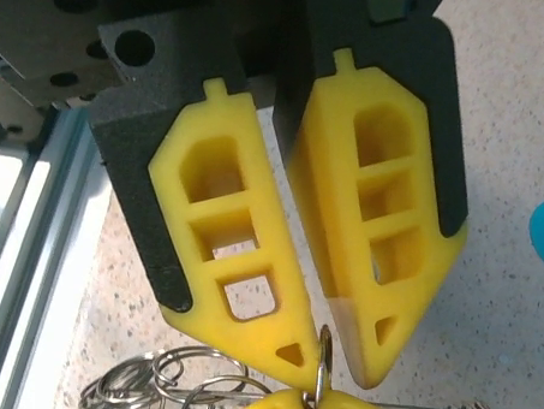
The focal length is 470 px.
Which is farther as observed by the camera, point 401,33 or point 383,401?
point 383,401

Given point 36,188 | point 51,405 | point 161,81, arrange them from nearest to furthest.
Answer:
point 161,81 < point 51,405 < point 36,188

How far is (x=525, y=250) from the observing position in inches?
13.60

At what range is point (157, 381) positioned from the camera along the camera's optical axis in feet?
0.906

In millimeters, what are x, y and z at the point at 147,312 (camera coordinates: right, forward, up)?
(-78, 298, -68)

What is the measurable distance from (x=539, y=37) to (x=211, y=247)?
50.7cm

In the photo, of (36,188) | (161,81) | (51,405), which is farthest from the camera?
(36,188)

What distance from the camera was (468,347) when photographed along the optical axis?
0.997ft

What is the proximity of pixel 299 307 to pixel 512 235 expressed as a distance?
1.052ft

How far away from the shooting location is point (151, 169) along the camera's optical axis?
0.262 feet

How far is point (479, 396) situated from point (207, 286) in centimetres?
27.4

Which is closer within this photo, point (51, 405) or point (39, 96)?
point (39, 96)

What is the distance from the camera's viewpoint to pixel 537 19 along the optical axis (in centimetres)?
48.6

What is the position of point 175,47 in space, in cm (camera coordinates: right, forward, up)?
(-1.6, 8.1, 2.6)

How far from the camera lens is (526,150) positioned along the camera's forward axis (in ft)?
1.298

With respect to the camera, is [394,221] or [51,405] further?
[51,405]

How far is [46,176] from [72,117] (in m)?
0.055

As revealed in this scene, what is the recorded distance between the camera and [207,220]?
83 millimetres

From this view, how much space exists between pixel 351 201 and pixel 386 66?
2.5 cm

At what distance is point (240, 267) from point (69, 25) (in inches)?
1.98

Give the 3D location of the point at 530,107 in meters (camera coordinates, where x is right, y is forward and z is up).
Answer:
(0.237, 0.422, 0.089)

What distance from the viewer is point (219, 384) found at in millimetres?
280

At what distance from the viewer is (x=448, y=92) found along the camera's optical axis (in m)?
0.086
